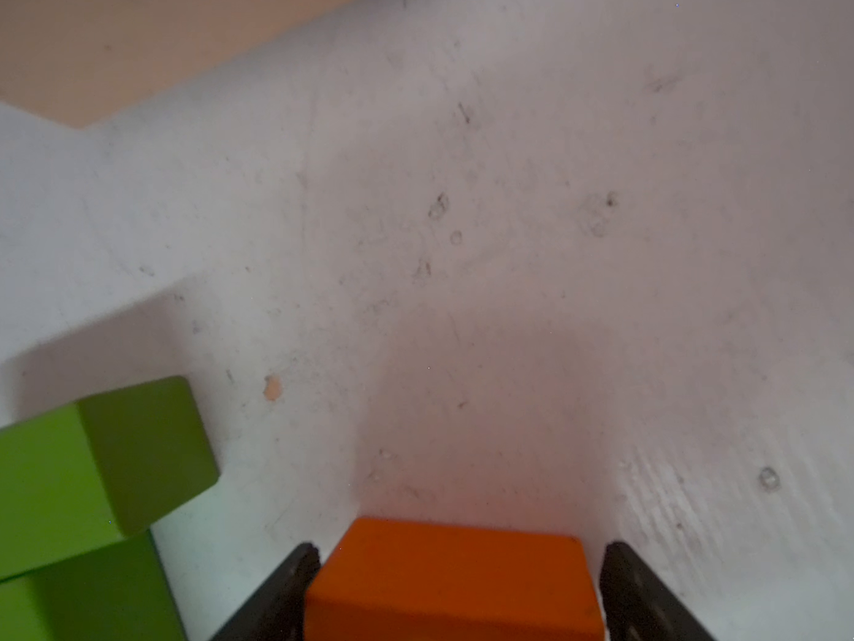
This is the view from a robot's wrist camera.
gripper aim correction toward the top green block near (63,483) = 9 cm to the left, 2 cm up
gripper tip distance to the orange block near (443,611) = 2 cm
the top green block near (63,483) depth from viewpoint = 9 cm
